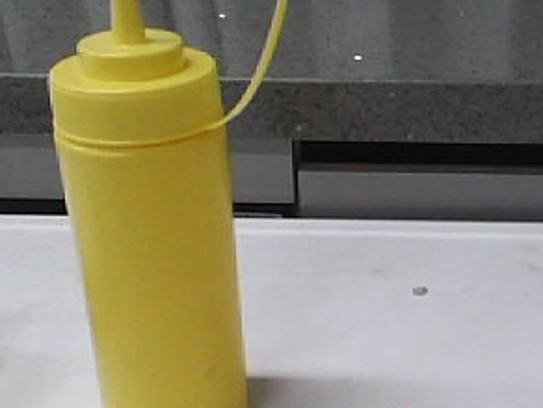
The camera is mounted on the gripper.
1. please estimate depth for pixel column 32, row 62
around 615 mm
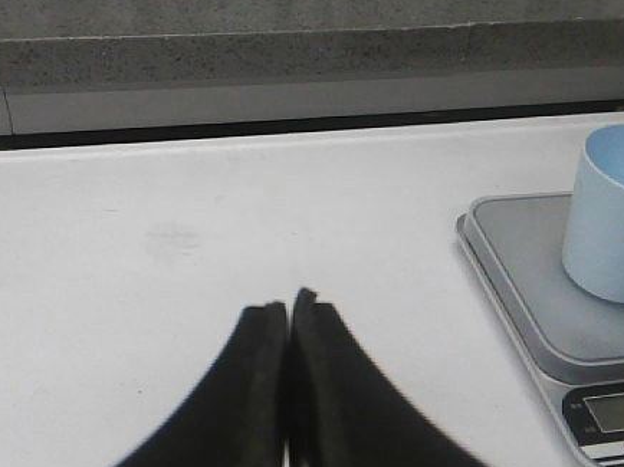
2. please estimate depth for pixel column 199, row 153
around 574 mm
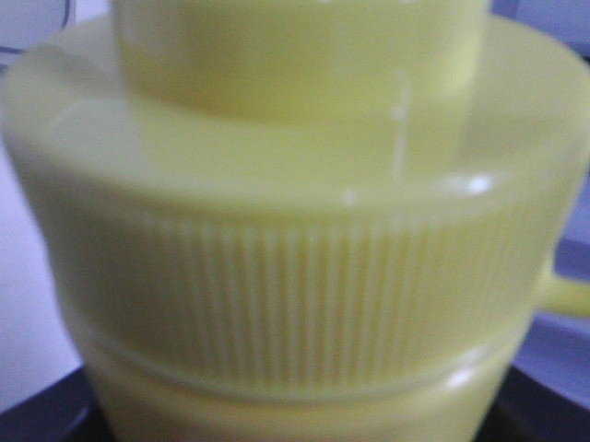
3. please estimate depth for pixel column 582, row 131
around 215 mm
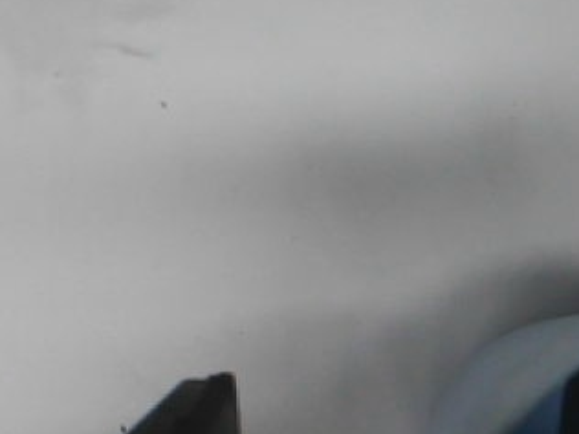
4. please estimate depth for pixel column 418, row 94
around 180 mm
